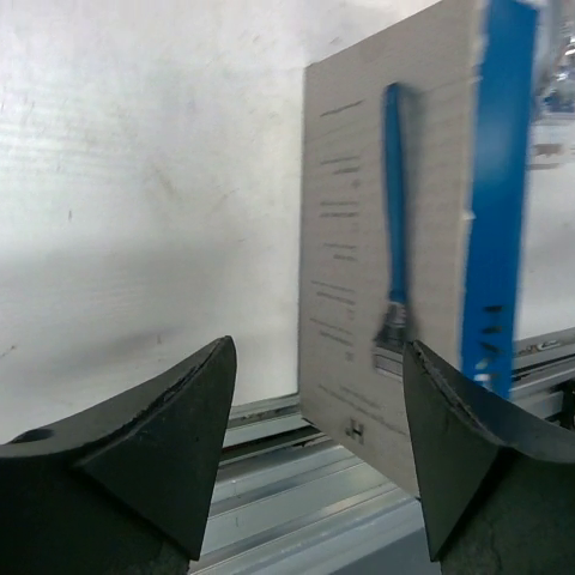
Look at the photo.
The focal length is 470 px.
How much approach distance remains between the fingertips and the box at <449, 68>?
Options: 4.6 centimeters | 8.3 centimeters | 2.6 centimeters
8.3 centimeters
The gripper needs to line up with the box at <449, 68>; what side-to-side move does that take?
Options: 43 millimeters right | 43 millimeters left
43 millimeters right
